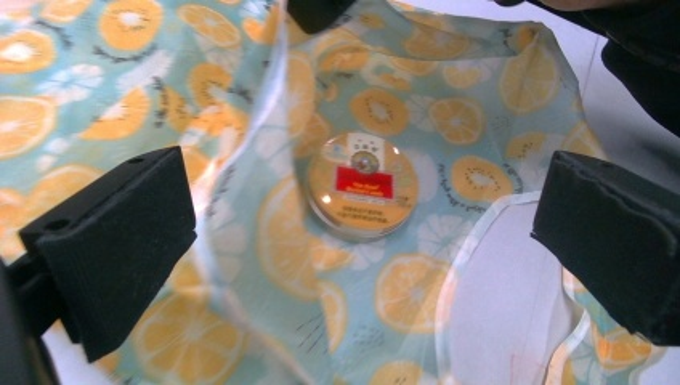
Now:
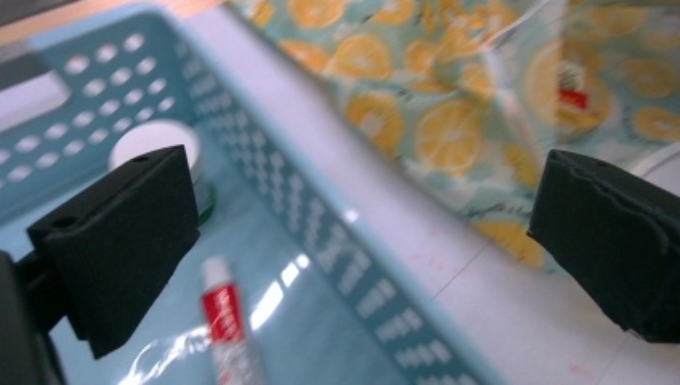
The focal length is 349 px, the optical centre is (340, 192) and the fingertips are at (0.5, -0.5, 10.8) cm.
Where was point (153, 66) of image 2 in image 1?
out of view
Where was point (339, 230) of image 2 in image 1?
out of view
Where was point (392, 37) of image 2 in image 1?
[120, 156]
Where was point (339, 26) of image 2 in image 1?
[47, 146]
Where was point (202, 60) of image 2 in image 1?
out of view
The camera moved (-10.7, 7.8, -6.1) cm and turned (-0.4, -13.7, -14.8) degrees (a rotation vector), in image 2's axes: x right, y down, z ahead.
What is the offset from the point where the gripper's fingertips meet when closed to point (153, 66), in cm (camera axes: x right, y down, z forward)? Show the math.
Same point in image 1: out of view, so can't triangulate
Depth by eye: about 20.4 cm
Right of the camera = (x - centre x) * depth / focal length = (153 - 340) * 20.4 / 349 = -10.9 cm
Down from the camera = (y - centre y) * depth / focal length = (66 - 192) * 20.4 / 349 = -7.4 cm
Offset = (right, down, depth) - fingertips = (-10.9, -7.4, 20.4) - (0.5, -0.5, 10.8) = (-11.4, -6.9, 9.6) cm
Between the fingers? no
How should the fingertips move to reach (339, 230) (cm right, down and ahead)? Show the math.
Same point in image 1: out of view, so can't triangulate
Depth by eye: about 14.7 cm
Right of the camera = (x - centre x) * depth / focal length = (339 - 340) * 14.7 / 349 = 0.0 cm
Down from the camera = (y - centre y) * depth / focal length = (230 - 192) * 14.7 / 349 = 1.6 cm
Offset = (right, down, depth) - fingertips = (0.0, 1.6, 14.7) - (0.5, -0.5, 10.8) = (-0.5, 2.1, 3.9) cm
Between the fingers? no
